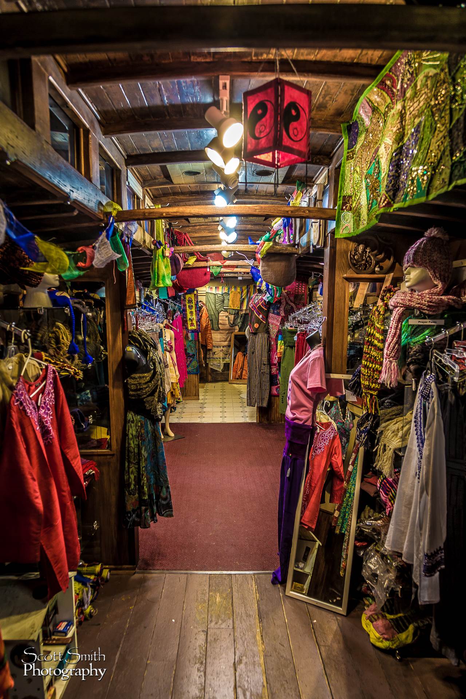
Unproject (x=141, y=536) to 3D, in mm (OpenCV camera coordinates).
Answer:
(-865, 1769, 3064)

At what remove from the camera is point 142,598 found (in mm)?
2357

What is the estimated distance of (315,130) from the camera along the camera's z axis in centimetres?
222

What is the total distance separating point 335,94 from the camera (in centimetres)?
203

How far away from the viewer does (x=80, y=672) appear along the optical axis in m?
1.87

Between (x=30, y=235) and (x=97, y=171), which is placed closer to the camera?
(x=30, y=235)

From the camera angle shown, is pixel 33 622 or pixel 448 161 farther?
pixel 33 622

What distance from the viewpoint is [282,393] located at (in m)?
5.60

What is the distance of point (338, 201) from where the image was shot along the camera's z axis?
215cm

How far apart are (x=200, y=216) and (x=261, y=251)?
1219 millimetres

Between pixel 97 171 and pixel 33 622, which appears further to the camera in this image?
pixel 97 171

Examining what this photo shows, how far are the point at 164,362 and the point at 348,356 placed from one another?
9.36 feet

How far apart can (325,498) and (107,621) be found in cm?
170

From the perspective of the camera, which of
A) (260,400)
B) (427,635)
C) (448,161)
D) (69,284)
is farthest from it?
(260,400)

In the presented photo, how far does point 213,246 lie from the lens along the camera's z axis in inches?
186

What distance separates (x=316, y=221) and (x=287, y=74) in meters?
1.29

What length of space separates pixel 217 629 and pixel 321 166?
3.71 m

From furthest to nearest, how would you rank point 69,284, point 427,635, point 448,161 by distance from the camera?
1. point 69,284
2. point 427,635
3. point 448,161

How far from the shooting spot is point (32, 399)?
1.64 m

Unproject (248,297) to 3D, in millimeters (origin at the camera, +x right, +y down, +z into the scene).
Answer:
(390, -1339, 8344)

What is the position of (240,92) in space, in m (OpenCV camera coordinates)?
(0.05, -1.67, 2.10)

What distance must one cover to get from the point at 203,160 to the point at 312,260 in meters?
2.00

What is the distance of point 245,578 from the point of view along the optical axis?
8.33 ft
